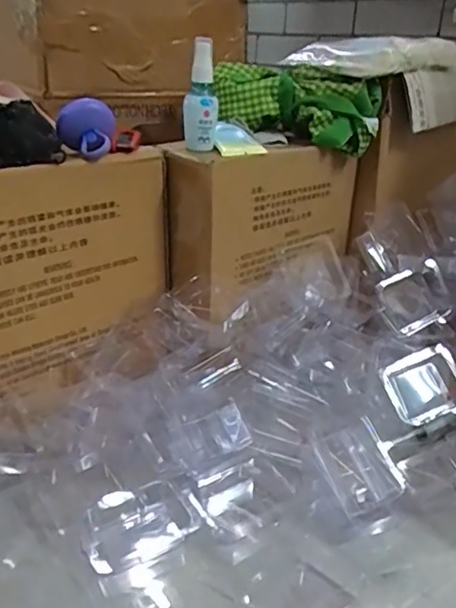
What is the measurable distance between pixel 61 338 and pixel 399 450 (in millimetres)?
376

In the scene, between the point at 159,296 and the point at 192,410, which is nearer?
the point at 192,410

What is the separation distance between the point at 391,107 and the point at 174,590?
0.63m

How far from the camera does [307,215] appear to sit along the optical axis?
0.77 m

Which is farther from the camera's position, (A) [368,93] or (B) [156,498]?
(A) [368,93]

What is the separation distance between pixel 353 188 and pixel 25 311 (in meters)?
0.48

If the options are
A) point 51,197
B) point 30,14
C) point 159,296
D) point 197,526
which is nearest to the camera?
point 197,526

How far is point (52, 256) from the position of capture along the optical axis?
59.6cm

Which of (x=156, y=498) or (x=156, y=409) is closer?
(x=156, y=498)

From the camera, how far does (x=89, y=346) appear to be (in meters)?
0.66

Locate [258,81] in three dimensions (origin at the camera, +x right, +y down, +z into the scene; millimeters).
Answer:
(40, -292, 745)

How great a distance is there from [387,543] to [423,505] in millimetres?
62

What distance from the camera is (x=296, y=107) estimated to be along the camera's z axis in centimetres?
73.7

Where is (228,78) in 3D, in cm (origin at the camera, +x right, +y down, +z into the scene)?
(0.0, -30.2, 76.2)

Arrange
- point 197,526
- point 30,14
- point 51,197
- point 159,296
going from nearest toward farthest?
point 197,526
point 51,197
point 159,296
point 30,14

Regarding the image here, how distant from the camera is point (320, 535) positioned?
50.0cm

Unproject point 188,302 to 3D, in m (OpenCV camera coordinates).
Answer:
(-0.045, -0.002, 0.666)

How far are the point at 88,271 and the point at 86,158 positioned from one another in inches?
4.79

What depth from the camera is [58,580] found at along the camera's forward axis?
0.46 meters

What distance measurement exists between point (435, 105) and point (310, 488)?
54.1cm

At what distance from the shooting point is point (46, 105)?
791 mm

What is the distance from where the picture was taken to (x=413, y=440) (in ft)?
1.96

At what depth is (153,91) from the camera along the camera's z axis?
837 mm
